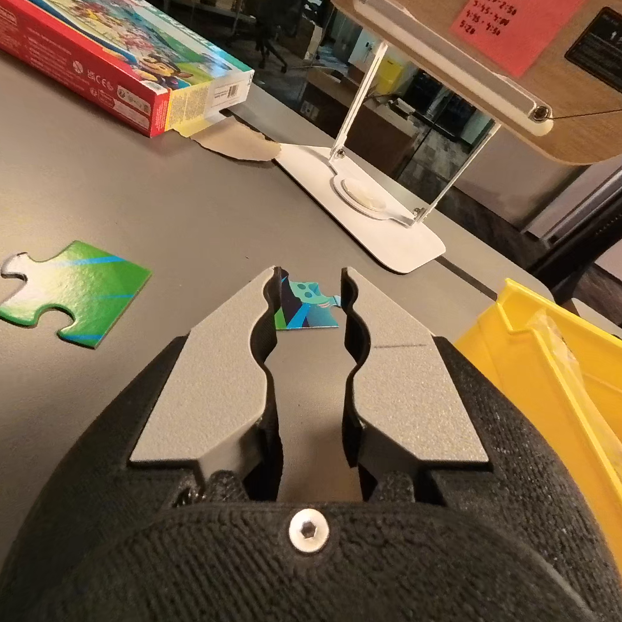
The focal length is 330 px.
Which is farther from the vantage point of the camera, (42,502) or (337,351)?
(337,351)

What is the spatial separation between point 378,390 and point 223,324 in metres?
0.050

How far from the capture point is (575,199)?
10.927 feet

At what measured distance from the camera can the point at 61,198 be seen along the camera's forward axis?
203 mm

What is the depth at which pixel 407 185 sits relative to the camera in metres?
2.933

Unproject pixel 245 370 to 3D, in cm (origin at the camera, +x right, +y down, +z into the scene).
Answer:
(-1.7, 1.5, 8.4)

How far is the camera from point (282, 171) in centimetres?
36.6

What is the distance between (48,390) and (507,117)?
37.6 cm

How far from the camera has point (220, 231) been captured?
0.251 metres

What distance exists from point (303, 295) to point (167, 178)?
5.75 inches

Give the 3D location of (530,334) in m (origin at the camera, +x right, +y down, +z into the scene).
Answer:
(0.093, 0.010, 0.141)

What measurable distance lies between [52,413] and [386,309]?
13.6 centimetres

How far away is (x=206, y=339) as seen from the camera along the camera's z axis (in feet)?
0.311

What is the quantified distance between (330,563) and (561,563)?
0.115 feet

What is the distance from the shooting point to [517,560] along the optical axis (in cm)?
4.8

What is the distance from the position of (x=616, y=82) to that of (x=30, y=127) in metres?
0.448

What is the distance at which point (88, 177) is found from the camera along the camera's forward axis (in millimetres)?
224

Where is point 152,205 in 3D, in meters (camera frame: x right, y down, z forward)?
(-0.114, -0.076, 0.235)

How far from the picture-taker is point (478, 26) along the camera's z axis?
0.281m
